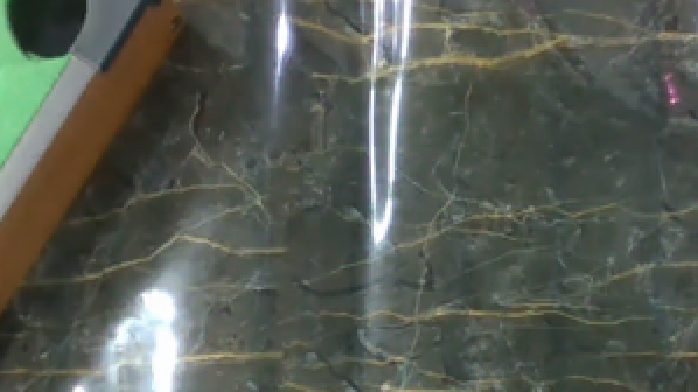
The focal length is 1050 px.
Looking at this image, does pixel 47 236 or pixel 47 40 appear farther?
pixel 47 236

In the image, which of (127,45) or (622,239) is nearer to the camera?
(127,45)

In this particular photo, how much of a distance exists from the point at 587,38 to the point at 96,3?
0.190 meters

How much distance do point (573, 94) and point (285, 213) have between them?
0.124 metres

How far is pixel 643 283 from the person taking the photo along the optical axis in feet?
1.365

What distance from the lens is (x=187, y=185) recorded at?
420mm

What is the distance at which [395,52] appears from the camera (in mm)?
421

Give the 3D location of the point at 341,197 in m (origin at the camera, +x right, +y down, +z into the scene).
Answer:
(-0.003, 0.000, 0.419)

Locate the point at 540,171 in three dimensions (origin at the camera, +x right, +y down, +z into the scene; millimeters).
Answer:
(76, -10, 418)

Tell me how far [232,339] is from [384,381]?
0.062 meters

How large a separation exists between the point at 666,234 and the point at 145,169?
0.208m

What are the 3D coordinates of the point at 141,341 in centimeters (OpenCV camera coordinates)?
(-8.2, 5.8, 41.6)

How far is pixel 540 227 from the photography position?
1.370ft

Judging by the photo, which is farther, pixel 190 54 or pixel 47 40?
pixel 190 54

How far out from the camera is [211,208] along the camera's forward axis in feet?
1.375

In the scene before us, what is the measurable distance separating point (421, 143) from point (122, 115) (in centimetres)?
11.7

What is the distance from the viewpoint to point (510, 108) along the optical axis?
420 mm

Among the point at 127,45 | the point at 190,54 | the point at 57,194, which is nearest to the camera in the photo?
the point at 127,45

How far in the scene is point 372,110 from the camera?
1.379ft

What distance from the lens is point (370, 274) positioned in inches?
16.42

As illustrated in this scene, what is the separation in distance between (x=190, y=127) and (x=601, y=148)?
0.536 ft

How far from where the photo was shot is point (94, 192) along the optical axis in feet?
1.381

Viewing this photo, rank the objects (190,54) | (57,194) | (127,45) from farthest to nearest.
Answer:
(190,54)
(57,194)
(127,45)
